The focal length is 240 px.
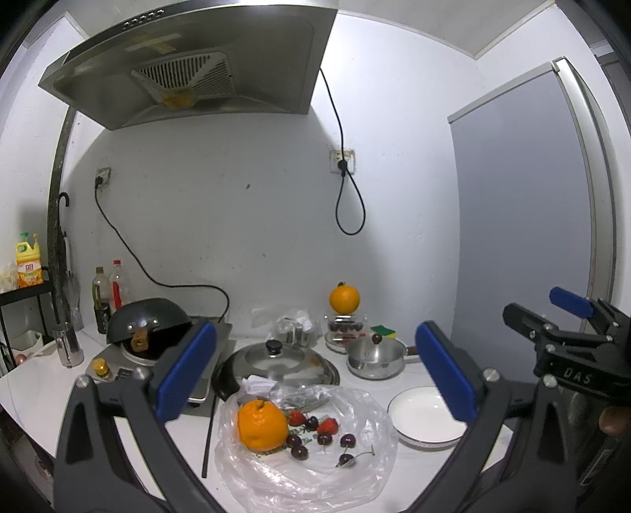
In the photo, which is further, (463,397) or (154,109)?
(154,109)

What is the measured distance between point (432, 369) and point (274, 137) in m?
0.873

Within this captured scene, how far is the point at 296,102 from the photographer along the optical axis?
28.23 inches

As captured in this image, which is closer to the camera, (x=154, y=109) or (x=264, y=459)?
(x=264, y=459)

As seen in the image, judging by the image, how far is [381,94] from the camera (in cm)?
84.0

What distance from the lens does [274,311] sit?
832 mm

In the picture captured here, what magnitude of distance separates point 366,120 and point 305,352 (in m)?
0.853

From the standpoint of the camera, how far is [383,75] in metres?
0.835

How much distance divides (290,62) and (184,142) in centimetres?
50.0

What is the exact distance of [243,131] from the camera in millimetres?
777

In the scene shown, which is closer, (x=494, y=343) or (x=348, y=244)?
(x=494, y=343)

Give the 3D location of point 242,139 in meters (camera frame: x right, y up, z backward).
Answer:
(-0.260, 0.420, -0.779)

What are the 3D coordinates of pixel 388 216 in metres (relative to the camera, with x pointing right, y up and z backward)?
(0.277, 0.145, -0.874)

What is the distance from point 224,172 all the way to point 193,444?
0.803m

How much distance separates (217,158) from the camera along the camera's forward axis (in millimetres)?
771

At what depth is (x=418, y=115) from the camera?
869 mm

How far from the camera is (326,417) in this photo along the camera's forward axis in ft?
1.344
